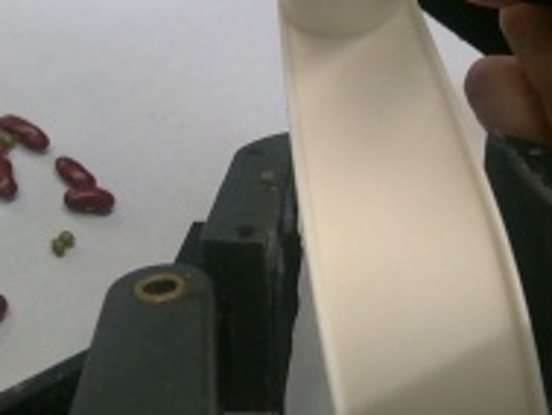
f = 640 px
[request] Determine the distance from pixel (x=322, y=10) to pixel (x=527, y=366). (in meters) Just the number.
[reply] 0.061
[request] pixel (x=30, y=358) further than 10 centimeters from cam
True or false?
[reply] True.
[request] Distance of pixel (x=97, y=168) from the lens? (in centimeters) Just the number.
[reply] 23.1
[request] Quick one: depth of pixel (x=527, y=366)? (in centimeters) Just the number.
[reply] 7.3
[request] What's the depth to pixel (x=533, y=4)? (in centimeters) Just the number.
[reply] 12.6
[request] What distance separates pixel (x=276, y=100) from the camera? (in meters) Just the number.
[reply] 0.305
